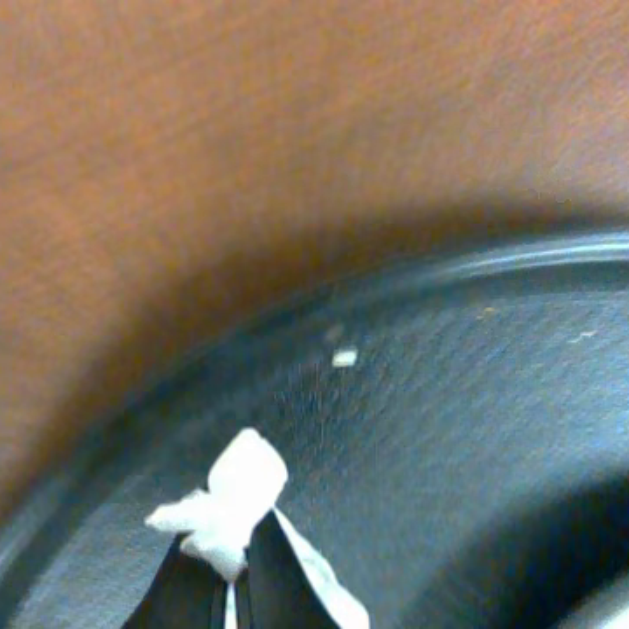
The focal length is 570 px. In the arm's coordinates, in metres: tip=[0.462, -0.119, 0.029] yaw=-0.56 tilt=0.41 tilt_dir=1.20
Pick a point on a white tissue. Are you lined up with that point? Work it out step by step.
White tissue: at (219, 514)
Going straight down, the gripper lands at: (245, 458)
Error right in the image ~ 0.000 m
Error up in the image ~ 0.006 m, ignoring height (the point only appears below the landing spot because of the viewpoint)
Image right, in the arm's axes = (cos(yaw), sin(yaw)) = (cos(-0.56), sin(-0.56)) = (0.847, -0.531)
Image up, in the arm's axes = (-sin(yaw), cos(yaw)) = (0.531, 0.847)
Move = error right * image right + error up * image up = 0.000 * (0.847, -0.531) + 0.006 * (0.531, 0.847) = (0.003, 0.005) m
Target = tip + move = (0.462, -0.119) + (0.003, 0.005) = (0.465, -0.114) m
Length of the move = sqrt(0.003**2 + 0.005**2) = 0.006 m
Lined up (within 0.02 m)? 0.006 < 0.02, so yes
